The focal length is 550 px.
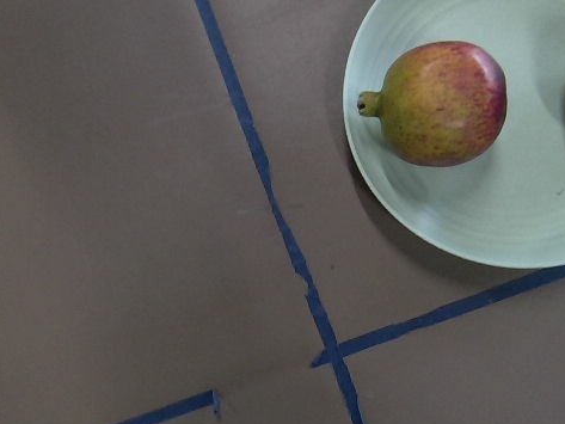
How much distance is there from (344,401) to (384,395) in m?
0.028

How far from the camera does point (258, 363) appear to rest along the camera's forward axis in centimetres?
39.2

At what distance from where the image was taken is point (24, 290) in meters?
0.413

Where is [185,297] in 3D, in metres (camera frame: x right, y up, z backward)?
(-0.071, -0.063, -0.401)

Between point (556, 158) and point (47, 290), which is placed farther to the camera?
point (47, 290)

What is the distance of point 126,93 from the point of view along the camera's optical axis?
422 mm

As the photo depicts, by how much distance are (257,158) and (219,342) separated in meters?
0.137

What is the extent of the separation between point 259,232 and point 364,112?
11.3cm

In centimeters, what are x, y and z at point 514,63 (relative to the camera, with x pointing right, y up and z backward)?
(16.1, 10.3, -39.4)

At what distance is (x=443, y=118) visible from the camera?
0.326 meters

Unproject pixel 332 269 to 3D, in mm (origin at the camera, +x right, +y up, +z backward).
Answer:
(36, -41, -394)

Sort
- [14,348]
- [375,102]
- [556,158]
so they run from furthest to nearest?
[14,348] > [556,158] > [375,102]

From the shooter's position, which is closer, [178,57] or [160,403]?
[160,403]

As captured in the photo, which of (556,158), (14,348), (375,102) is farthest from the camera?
(14,348)

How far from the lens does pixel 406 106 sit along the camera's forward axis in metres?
0.331

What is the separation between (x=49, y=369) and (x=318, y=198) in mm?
238

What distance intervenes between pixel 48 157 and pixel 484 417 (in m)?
0.370

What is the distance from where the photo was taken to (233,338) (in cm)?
39.5

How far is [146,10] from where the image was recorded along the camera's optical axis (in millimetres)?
428

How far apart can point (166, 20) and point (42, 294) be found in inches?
9.00

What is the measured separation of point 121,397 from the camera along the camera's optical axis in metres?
0.398

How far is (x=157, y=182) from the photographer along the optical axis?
1.352 ft

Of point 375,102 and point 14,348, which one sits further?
point 14,348
